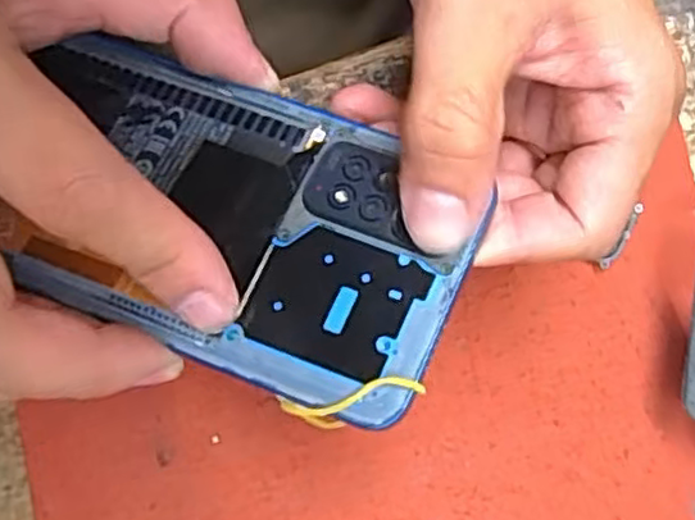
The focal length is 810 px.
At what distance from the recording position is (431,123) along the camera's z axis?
183 millimetres

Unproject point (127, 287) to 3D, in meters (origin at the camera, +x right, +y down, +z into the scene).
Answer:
(-0.053, 0.006, 0.219)

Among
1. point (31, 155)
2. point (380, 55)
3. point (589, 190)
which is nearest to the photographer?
point (31, 155)

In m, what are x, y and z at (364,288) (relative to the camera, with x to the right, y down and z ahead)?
(0.005, 0.007, 0.206)

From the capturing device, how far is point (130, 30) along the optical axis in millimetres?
223

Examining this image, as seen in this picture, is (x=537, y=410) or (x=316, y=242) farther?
(x=537, y=410)

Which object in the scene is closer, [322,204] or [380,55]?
[322,204]

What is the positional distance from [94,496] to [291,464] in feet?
0.214

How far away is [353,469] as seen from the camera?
29.1 cm

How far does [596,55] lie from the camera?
7.65 inches

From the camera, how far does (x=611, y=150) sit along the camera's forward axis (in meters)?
0.198

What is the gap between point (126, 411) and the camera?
0.995ft

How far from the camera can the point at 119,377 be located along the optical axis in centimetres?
20.0

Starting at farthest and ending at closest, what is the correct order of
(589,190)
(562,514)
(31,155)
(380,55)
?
(380,55)
(562,514)
(589,190)
(31,155)

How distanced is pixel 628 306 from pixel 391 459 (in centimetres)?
10.0

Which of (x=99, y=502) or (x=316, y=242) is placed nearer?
(x=316, y=242)

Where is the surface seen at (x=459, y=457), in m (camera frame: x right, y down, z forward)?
(0.040, 0.070, 0.288)

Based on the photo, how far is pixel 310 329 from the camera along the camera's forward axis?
20.5 cm

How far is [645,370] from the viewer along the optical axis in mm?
283

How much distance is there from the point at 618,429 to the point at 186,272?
16.8cm

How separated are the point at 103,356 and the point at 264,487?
0.116 meters

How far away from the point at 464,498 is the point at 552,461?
3.3cm
